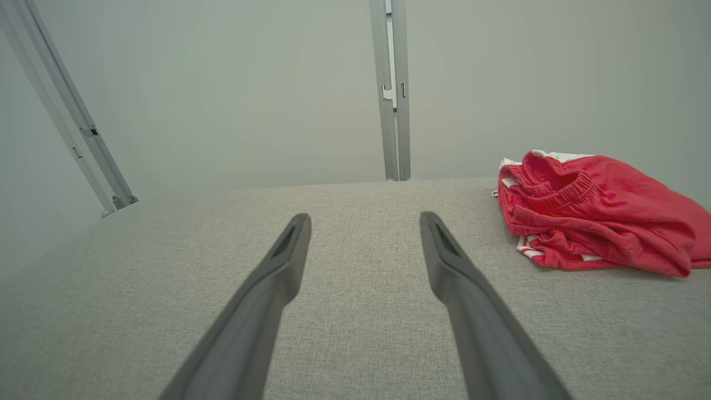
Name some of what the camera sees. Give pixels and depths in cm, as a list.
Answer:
- garment (594, 213): 25.3 cm

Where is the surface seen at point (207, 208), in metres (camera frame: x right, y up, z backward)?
(-0.266, -0.019, -0.493)

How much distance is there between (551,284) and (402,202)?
0.698 feet

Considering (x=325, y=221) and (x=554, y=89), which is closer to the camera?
(x=325, y=221)

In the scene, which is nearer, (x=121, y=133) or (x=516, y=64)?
(x=516, y=64)

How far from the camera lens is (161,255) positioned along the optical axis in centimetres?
37.2

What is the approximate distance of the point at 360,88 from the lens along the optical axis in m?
0.704

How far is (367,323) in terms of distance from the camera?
0.240 metres

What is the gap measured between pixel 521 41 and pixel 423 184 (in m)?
0.426

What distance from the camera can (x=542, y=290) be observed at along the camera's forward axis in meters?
0.245

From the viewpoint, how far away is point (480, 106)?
2.221ft

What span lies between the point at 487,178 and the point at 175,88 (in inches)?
33.73

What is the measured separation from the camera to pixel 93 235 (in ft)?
1.568

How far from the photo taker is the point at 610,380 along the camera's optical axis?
178 millimetres

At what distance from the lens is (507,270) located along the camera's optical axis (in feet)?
0.885

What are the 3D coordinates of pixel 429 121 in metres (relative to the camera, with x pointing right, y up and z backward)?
(0.193, 0.198, -0.715)

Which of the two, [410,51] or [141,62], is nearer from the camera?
[410,51]

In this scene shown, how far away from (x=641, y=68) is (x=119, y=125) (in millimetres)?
1434
